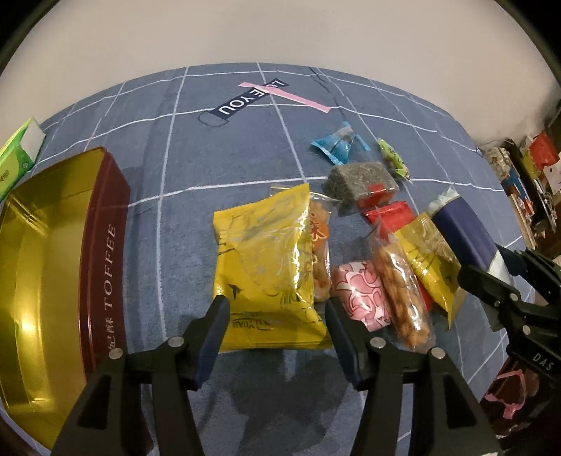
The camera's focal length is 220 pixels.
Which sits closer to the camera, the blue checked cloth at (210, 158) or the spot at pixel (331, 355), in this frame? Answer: The spot at pixel (331, 355)
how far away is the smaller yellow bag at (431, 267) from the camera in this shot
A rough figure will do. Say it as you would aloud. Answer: Fourteen centimetres
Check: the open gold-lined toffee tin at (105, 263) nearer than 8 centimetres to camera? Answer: No
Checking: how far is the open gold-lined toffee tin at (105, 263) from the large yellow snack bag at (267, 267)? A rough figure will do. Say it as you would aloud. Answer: Eleven centimetres
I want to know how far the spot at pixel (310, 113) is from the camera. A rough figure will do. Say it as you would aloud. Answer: Twenty-three centimetres
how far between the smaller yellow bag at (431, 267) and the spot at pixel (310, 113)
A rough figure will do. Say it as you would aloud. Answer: Twenty-two centimetres
